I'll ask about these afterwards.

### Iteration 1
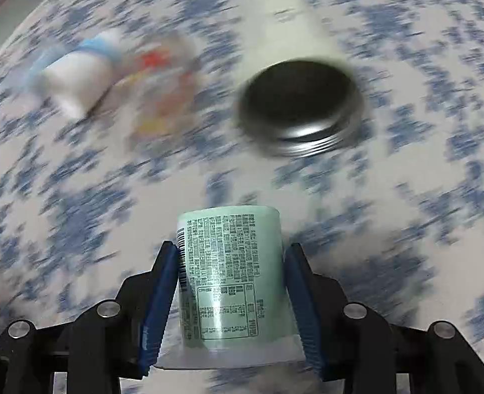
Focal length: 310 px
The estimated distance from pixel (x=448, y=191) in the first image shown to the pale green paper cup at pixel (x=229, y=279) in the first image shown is one hundred ninety-two millimetres.

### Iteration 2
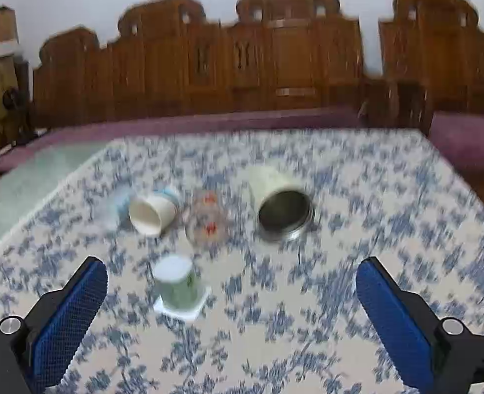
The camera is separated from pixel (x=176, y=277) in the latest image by three hundred forty-three millimetres.
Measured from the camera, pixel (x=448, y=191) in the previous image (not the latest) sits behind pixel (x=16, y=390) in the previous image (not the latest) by one hundred fifty-nine millimetres.
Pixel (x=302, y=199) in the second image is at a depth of four hundred sixty-eight millimetres.
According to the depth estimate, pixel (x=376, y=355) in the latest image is two hundred eighty-four millimetres from the camera.
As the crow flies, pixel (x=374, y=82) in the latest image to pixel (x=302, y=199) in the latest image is eight hundred fourteen millimetres.
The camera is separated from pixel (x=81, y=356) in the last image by three hundred five millimetres.
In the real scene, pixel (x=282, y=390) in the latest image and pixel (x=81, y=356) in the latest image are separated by two hundred thirty-eight millimetres, point to point.
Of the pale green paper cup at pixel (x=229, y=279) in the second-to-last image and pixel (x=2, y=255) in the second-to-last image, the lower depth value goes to the pale green paper cup at pixel (x=229, y=279) in the second-to-last image.
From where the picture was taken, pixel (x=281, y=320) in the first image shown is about one hundred eleven millimetres away.
